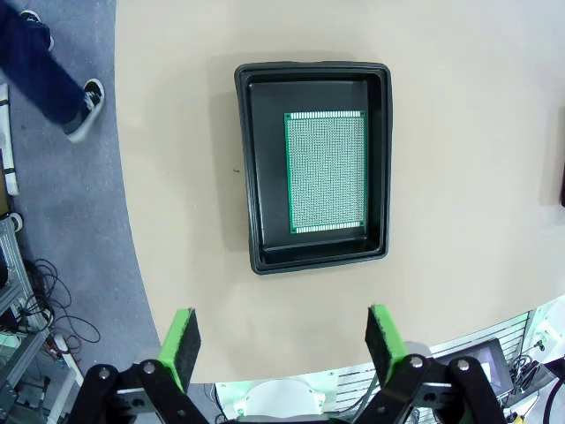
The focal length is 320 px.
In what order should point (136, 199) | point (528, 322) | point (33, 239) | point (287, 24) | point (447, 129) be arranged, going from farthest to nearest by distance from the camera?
1. point (33, 239)
2. point (528, 322)
3. point (447, 129)
4. point (136, 199)
5. point (287, 24)

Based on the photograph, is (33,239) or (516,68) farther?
(33,239)

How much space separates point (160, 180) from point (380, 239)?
8.79 inches

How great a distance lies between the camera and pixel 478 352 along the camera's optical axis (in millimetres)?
620

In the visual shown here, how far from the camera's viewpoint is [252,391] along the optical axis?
53.9 centimetres

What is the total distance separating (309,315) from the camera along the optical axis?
360mm

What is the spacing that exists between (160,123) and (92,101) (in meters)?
0.95

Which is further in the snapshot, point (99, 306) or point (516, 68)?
point (99, 306)

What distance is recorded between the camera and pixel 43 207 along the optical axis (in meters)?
1.07

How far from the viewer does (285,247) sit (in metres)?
0.32

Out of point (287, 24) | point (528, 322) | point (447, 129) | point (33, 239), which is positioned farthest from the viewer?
point (33, 239)

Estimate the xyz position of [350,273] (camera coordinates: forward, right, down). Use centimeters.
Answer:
(35.0, 7.7, 6.4)

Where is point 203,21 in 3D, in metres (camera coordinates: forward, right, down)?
(0.246, -0.072, -0.177)

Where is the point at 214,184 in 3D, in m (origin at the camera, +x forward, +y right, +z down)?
(0.297, -0.064, -0.031)

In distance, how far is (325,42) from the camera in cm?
26.8

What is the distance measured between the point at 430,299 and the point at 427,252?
75 mm

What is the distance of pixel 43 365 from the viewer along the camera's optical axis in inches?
51.55

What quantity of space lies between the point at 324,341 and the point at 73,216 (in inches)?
46.13

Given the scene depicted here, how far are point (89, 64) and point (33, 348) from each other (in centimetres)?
120.3

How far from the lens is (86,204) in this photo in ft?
3.61

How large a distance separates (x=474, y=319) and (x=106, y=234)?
1251 millimetres

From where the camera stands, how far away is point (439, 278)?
373 mm

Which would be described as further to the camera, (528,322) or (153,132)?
(528,322)
